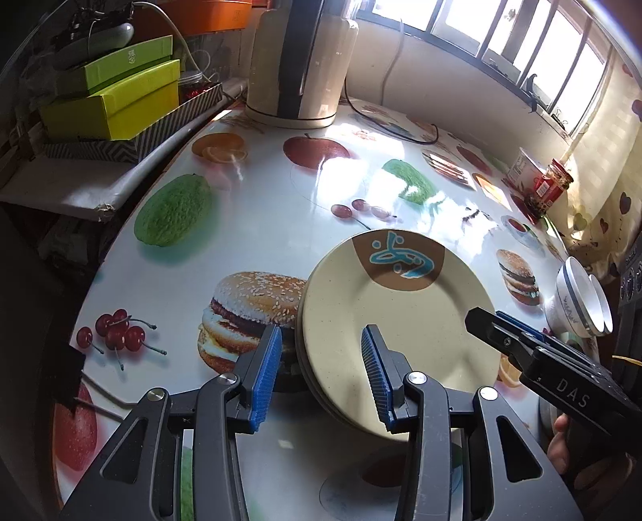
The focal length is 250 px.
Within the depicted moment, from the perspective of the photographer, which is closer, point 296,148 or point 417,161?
point 296,148

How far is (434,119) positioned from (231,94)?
0.471 meters

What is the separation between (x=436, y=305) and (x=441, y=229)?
0.392 feet

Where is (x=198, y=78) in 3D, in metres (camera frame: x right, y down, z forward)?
(-0.200, -0.316, 0.280)

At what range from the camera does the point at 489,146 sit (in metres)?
0.491

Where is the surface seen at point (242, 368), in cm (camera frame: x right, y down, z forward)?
(-2.9, 3.8, 8.5)

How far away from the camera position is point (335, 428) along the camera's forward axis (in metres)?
0.130

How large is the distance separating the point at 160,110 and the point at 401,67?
0.497 m

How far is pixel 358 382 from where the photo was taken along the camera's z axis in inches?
4.81

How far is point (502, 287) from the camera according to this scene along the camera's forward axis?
0.223 m

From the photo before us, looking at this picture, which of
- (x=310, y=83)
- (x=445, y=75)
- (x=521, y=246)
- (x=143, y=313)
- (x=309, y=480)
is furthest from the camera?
(x=445, y=75)

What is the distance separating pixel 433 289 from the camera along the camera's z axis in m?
0.169

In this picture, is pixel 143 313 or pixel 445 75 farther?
pixel 445 75

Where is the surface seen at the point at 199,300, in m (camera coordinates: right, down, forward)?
(-0.083, 0.022, 0.156)

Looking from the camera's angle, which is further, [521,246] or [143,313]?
[521,246]

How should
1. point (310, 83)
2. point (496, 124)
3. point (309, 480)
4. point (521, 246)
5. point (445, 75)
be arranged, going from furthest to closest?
point (496, 124)
point (445, 75)
point (521, 246)
point (310, 83)
point (309, 480)

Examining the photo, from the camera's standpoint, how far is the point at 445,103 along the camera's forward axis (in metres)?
0.441

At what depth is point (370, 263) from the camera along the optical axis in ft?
0.548

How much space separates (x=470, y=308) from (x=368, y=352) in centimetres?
11.1

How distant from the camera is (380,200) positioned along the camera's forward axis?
249mm

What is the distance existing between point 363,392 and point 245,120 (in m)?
0.356

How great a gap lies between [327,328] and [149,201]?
0.200 meters

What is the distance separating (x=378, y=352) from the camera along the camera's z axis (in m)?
0.092
